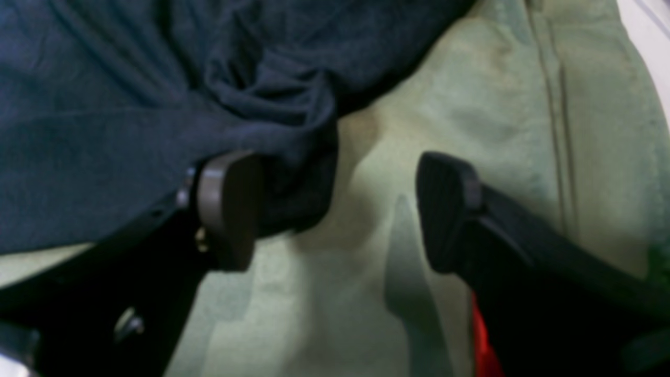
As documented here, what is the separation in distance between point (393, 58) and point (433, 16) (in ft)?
0.10

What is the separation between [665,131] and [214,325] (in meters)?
0.22

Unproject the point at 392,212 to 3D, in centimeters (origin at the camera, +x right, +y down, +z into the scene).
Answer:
(2.3, 1.0, 11.6)

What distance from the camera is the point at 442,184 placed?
84mm

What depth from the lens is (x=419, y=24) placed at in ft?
0.46

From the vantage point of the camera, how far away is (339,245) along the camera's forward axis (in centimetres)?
11.6

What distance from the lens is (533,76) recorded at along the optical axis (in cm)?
12.9

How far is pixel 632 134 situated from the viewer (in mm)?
130

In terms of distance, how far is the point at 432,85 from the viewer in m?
0.14

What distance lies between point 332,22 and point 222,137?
0.08 meters

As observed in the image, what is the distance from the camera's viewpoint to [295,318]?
11.5cm

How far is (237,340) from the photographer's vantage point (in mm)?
127

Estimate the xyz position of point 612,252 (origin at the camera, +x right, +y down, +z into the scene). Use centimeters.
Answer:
(12.0, 2.7, 12.3)

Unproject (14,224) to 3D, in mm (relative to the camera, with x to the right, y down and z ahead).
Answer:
(-140, 16, 122)

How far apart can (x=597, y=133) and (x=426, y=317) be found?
0.12 m

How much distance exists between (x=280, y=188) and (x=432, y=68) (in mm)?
96

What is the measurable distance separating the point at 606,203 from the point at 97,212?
222 mm

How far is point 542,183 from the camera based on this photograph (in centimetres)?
12.2
